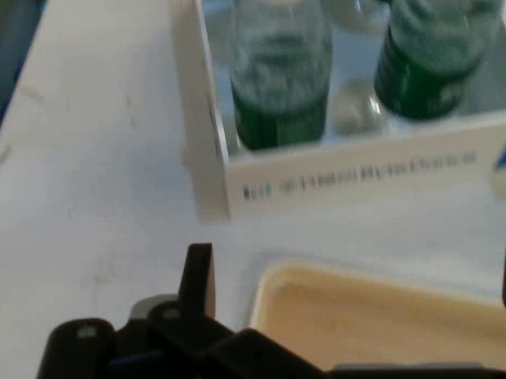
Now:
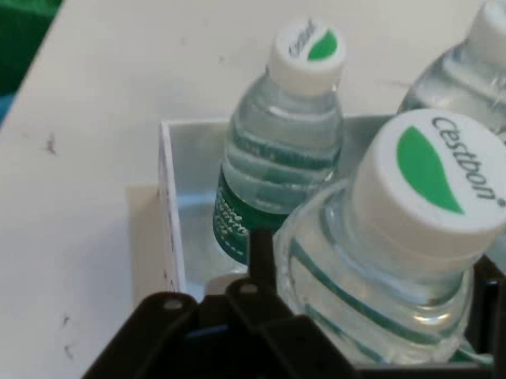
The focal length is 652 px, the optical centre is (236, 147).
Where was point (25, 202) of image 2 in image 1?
[87, 19]
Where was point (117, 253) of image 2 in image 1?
[164, 51]
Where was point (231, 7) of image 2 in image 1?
out of view
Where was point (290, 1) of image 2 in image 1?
out of view
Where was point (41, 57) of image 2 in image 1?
out of view
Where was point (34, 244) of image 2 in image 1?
[98, 50]
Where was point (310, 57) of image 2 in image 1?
out of view
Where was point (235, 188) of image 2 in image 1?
out of view
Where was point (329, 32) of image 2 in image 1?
out of view
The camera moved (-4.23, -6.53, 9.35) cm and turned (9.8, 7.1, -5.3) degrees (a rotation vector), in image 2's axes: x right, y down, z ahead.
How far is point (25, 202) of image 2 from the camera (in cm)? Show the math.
In image 1: (87, 19)
Lens distortion: small
Corrected for the turn = (87, 19) rotated by (-9.8, -7.1, 5.3) degrees = (11, 113)
Disparity in y = 113 - 202 = -89 px
Pixels from centre = 113 - 147 = -34 px
Depth = (focal length * move down - pixels from centre * move ahead) / disparity = (652 * (-6.53) - (-34) * 9.35) / (-89) = (-4257.56 - (-317.9)) / (-89) = -3939.66 / (-89) = 44.3 cm
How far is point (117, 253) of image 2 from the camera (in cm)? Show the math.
In image 1: (164, 51)
Lens distortion: small
Corrected for the turn = (164, 51) rotated by (-9.8, -7.1, 5.3) degrees = (86, 152)
Disparity in y = 152 - 253 = -101 px
Pixels from centre = 152 - 147 = 5 px
Depth = (focal length * move down - pixels from centre * move ahead) / disparity = (652 * (-6.53) - 5 * 9.35) / (-101) = (-4257.56 - 46.75) / (-101) = -4304.31 / (-101) = 42.6 cm
